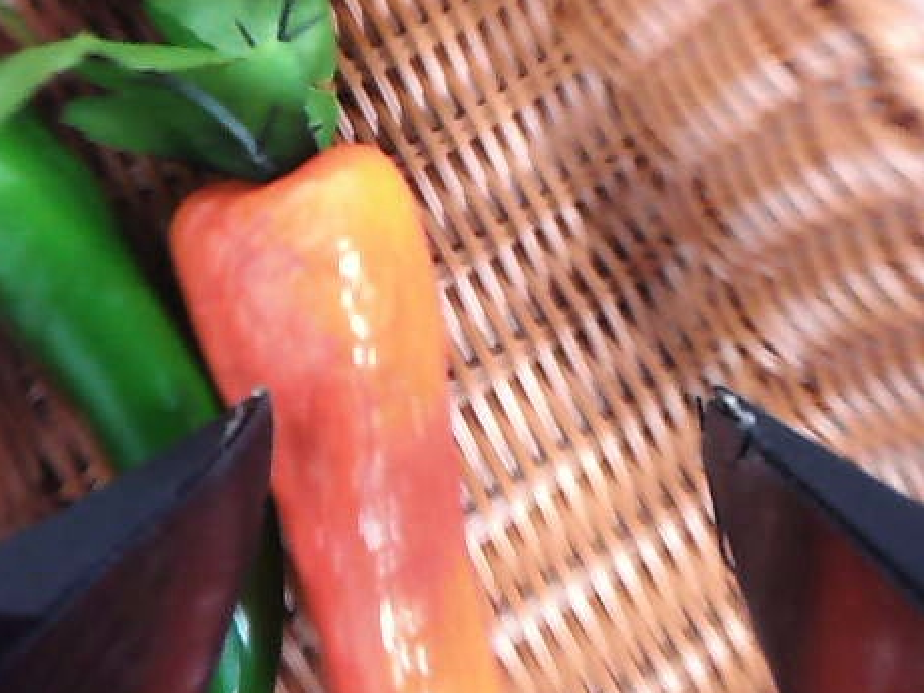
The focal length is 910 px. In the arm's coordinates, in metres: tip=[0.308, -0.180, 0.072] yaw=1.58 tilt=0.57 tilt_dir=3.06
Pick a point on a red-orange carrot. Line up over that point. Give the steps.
Red-orange carrot: pixel (338, 418)
Spot straight below the gripper: (476, 422)
Offset right in the picture ~ -0.024 m
Offset up in the picture ~ 0.000 m
Picture right, in the arm's axes = (cos(yaw), sin(yaw)) = (cos(1.58), sin(1.58)) = (-0.009, 1.000)
Picture up, in the arm's axes = (-sin(yaw), cos(yaw)) = (-1.000, -0.009)
Move = offset right * picture right + offset up * picture up = -0.024 * (-0.009, 1.000) + 0.000 * (-1.000, -0.009) = (0.000, -0.024) m
Target = tip + move = (0.308, -0.180) + (0.000, -0.024) = (0.308, -0.204) m
Distance to move = sqrt(0.000**2 + (-0.024)**2) = 0.024 m
Lined up before moving (within 0.02 m)? 0.024 >= 0.02, so no
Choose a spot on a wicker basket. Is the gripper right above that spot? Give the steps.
Wicker basket: pixel (675, 155)
Spot straight below the gripper: (476, 422)
Offset right in the picture ~ 0.040 m
Offset up in the picture ~ 0.054 m
Picture right, in the arm's axes = (cos(yaw), sin(yaw)) = (cos(1.58), sin(1.58)) = (-0.009, 1.000)
Picture up, in the arm's axes = (-sin(yaw), cos(yaw)) = (-1.000, -0.009)
Move = offset right * picture right + offset up * picture up = 0.040 * (-0.009, 1.000) + 0.054 * (-1.000, -0.009) = (-0.054, 0.040) m
Target = tip + move = (0.308, -0.180) + (-0.054, 0.040) = (0.254, -0.140) m
Distance to move = sqrt((-0.054)**2 + 0.040**2) = 0.067 m
Lined up (within 0.02 m)? 0.067 >= 0.02, so no
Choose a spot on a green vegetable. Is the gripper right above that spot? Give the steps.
Green vegetable: pixel (13, 236)
Spot straight below the gripper: (476, 422)
Offset right in the picture ~ -0.077 m
Offset up in the picture ~ 0.030 m
Picture right, in the arm's axes = (cos(yaw), sin(yaw)) = (cos(1.58), sin(1.58)) = (-0.009, 1.000)
Picture up, in the arm's axes = (-sin(yaw), cos(yaw)) = (-1.000, -0.009)
Move = offset right * picture right + offset up * picture up = -0.077 * (-0.009, 1.000) + 0.030 * (-1.000, -0.009) = (-0.029, -0.077) m
Target = tip + move = (0.308, -0.180) + (-0.029, -0.077) = (0.279, -0.257) m
Distance to move = sqrt((-0.029)**2 + (-0.077)**2) = 0.082 m
Lined up (within 0.02 m)? 0.082 >= 0.02, so no
